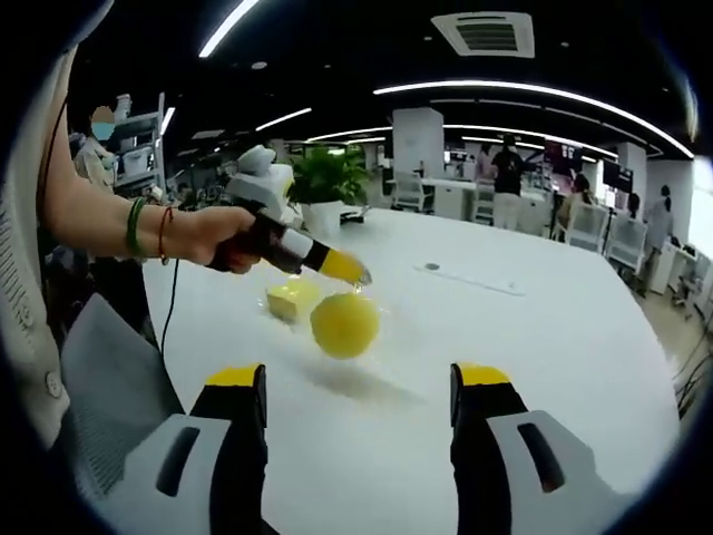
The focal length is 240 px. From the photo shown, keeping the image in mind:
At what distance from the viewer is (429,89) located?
3792 mm

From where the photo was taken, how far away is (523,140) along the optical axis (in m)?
4.256

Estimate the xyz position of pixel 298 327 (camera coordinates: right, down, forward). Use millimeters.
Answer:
(-104, 110, 390)

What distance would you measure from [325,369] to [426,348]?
0.152 metres

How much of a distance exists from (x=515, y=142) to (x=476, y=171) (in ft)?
9.060

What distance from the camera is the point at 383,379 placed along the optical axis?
0.930ft

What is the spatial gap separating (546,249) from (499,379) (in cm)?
91.6

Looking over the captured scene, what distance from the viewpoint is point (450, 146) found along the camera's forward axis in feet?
17.198

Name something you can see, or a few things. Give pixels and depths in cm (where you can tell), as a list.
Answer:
- white desk (535, 334): 31.8 cm
- clear bag (344, 324)

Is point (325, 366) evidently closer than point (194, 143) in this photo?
Yes

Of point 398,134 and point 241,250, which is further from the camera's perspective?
point 398,134

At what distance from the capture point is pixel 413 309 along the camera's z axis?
429 mm

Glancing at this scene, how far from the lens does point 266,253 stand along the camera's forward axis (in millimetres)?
242

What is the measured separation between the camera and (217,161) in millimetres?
4708

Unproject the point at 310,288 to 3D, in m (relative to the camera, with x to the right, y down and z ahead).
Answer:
(-0.090, 0.045, 0.435)

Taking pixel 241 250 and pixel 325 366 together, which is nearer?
pixel 241 250

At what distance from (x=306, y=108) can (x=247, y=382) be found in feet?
18.987

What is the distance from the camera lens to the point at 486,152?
4355 millimetres
